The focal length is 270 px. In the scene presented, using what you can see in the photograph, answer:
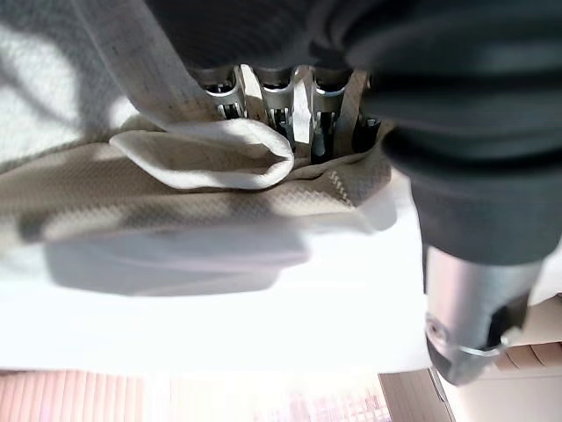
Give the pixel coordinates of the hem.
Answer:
(212,159)

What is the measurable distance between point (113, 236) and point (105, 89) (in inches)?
3.18

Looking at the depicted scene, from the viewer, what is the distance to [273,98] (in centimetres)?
10.5

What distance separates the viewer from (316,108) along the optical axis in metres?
0.11

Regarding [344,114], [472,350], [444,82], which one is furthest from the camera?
[344,114]

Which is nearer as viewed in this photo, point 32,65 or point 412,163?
point 412,163

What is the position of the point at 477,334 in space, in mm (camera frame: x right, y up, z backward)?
(54, -31, -78)

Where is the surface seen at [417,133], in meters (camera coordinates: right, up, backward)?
(0.028, 0.020, -0.058)

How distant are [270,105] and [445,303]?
91 millimetres

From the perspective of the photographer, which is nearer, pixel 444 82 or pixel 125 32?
pixel 444 82

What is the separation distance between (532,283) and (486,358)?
0.096 feet

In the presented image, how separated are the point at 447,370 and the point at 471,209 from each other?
0.209 feet

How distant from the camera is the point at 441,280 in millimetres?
76

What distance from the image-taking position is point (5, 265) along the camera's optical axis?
139 millimetres

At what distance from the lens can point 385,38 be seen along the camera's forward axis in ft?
0.16

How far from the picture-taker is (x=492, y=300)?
0.07 meters

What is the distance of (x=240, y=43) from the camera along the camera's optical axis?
0.06 meters

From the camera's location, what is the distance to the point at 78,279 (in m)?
0.15
